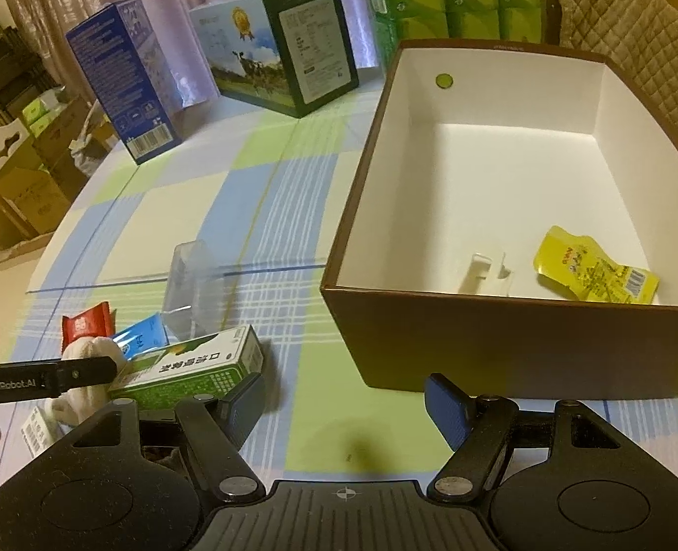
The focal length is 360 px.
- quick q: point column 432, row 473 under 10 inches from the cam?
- yes
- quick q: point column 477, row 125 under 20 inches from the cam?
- yes
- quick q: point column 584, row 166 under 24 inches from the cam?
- yes
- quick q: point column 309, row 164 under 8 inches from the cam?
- no
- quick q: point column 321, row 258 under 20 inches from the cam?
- yes
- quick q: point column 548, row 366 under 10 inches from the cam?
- yes
